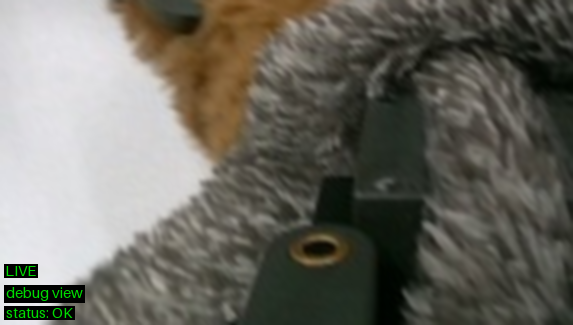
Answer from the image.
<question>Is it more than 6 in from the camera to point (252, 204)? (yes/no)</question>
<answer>No</answer>
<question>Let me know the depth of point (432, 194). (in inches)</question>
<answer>3.1 in</answer>
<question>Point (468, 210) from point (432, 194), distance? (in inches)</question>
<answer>0.2 in</answer>
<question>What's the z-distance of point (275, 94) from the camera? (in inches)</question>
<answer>4.3 in</answer>
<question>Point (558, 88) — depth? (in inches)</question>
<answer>3.7 in</answer>
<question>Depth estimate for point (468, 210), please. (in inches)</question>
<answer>3.0 in</answer>
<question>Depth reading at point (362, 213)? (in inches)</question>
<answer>3.0 in</answer>
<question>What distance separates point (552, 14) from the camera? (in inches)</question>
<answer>3.6 in</answer>
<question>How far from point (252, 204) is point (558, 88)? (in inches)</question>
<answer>1.8 in</answer>
